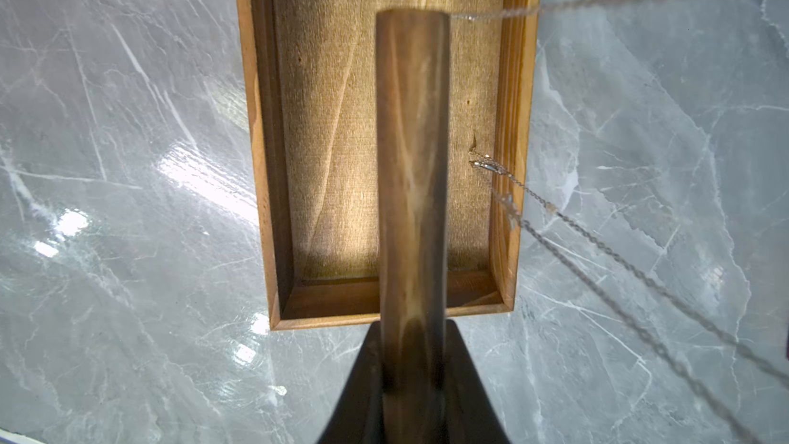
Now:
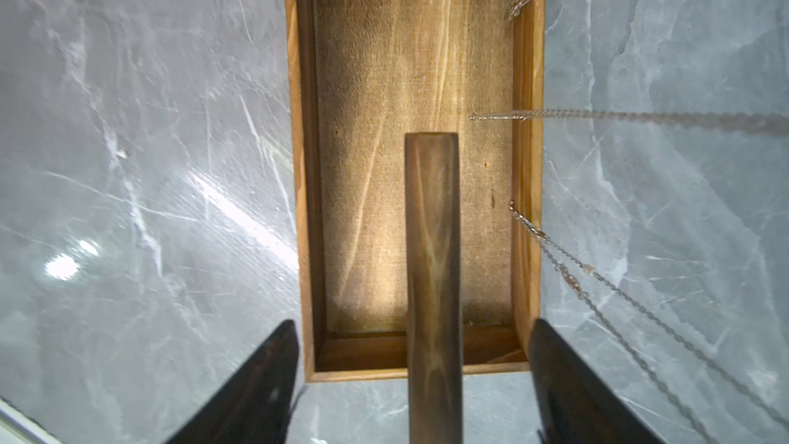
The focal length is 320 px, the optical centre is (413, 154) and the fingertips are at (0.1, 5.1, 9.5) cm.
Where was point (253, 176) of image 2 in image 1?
[149, 122]
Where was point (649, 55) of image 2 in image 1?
out of view
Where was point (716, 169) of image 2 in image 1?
[668, 67]
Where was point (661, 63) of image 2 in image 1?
out of view
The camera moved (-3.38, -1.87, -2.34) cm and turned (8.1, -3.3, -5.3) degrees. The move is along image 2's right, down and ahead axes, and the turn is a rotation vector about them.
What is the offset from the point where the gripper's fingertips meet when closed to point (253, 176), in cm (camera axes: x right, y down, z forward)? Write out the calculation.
Same point in image 1: (149, 122)
Lens distortion: small
Corrected for the turn = (149, 122) rotated by (-8.1, 3.3, 5.3) degrees = (183, 146)
Shift in x = 183 − 253 = -70 px
Pixels from centre = 183 − 413 = -230 px
Depth = (focal length × move right − pixels from centre × move ahead) ÷ shift = (320 × (-3.38) − (-230) × (-2.34)) ÷ (-70) = (-1081.6 − 538.2) ÷ (-70) = -1619.8 ÷ (-70) = 23.1 cm
Right of the camera = (x − centre x) × depth ÷ focal length = (253 − 413) × 23.1 ÷ 320 = -11.6 cm
Down from the camera = (y − centre y) × depth ÷ focal length = (176 − 154) × 23.1 ÷ 320 = 1.6 cm
Offset = (right, down, depth) − fingertips = (-11.6, 1.6, 23.1) − (0.1, 5.1, 9.5) = (-11.7, -3.5, 13.6) cm
Between the fingers? no
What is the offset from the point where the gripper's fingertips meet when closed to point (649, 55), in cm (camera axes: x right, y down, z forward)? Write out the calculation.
Same point in image 1: out of view, so can't triangulate
Depth by eye ≈ 22.7 cm
Right of the camera ≈ 16.8 cm
Down from the camera ≈ -6.6 cm
Offset = (right, down, depth) − fingertips = (16.8, -6.6, 22.7) − (0.1, 5.1, 9.5) = (16.7, -11.7, 13.2) cm
Between the fingers? no
